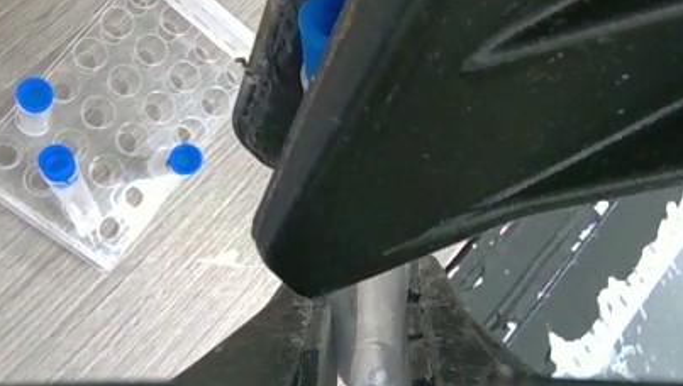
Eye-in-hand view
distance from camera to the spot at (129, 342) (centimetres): 36.8
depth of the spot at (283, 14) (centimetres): 8.3
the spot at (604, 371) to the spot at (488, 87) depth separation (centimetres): 41.2
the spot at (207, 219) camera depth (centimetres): 38.4
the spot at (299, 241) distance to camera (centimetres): 8.0
